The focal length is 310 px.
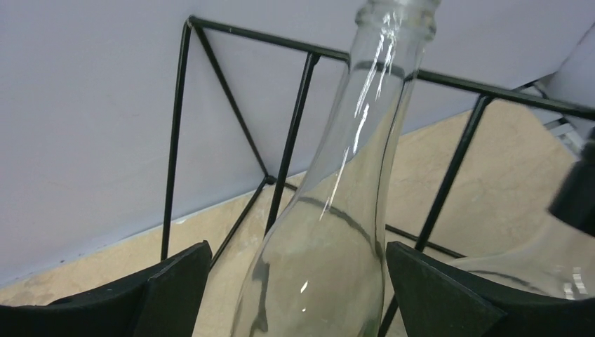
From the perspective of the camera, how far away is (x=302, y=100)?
0.17 meters

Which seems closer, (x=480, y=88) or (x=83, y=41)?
(x=480, y=88)

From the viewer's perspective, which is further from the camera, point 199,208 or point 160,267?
point 199,208

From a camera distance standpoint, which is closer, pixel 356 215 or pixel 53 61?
pixel 356 215

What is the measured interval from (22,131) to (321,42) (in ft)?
0.72

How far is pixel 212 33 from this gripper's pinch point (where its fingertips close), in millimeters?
145

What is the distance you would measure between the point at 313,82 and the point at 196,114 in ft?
0.33

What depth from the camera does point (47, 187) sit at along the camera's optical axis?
259 millimetres

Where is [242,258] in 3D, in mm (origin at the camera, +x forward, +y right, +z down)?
(313, -62, 89)

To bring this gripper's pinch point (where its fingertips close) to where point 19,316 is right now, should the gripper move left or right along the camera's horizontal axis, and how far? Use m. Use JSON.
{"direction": "left", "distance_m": 0.042}

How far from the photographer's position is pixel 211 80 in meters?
0.22

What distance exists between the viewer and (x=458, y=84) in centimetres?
13.1

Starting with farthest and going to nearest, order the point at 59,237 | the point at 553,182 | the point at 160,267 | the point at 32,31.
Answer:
the point at 59,237, the point at 553,182, the point at 32,31, the point at 160,267

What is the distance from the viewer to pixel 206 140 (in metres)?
0.27

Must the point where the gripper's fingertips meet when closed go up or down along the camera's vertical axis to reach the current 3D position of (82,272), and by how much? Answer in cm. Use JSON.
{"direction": "down", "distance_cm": 7.5}

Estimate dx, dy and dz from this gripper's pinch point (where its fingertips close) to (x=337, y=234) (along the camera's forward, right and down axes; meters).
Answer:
(-0.001, 0.019, -0.007)

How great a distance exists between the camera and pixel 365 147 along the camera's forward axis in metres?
0.13

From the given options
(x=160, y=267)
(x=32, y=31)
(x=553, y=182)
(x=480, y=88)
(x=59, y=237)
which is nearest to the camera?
(x=160, y=267)

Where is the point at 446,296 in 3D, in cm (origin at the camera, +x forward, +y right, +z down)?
(8.7, 4.1, 3.6)

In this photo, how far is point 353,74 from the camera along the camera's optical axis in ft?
0.43

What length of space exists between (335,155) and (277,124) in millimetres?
154

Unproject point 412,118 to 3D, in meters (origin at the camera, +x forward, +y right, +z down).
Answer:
(0.338, 0.122, -0.060)

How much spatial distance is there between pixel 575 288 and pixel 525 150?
24.6 cm

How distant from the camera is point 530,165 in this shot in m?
0.31

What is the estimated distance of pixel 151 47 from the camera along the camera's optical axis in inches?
7.45

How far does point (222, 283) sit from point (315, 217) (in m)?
0.20

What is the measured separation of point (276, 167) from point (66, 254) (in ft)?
0.85
